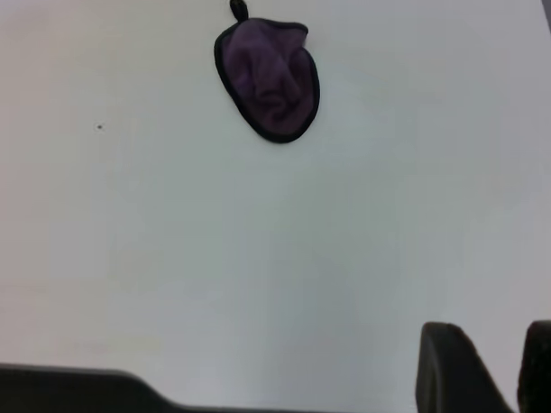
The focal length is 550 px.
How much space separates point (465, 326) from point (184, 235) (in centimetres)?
27.0

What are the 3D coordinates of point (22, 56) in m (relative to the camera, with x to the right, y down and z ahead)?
(-0.279, -0.165, 0.610)

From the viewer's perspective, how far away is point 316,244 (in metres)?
0.524

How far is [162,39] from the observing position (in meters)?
0.637

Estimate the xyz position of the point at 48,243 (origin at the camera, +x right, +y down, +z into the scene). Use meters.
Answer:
(-0.208, 0.034, 0.505)

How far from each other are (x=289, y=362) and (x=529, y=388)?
357mm

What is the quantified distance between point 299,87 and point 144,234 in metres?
0.224

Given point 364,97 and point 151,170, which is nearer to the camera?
point 151,170

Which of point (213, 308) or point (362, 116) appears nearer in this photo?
point (213, 308)

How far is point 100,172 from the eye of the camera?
546 mm

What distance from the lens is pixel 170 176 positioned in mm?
549

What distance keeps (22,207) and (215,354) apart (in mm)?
232

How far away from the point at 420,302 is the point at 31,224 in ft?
1.202

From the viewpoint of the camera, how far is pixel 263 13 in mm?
669

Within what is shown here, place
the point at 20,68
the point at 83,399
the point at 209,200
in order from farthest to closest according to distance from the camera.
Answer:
the point at 20,68, the point at 209,200, the point at 83,399

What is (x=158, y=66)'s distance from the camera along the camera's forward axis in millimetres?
617

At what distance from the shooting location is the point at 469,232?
54.3 centimetres

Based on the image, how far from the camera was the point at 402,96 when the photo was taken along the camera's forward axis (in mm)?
621

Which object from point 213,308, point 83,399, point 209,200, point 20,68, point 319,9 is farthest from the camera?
point 319,9

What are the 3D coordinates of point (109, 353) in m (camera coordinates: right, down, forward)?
(-0.139, 0.123, 0.460)

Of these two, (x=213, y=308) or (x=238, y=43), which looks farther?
(x=238, y=43)

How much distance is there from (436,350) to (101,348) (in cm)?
40.6

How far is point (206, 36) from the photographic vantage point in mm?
644
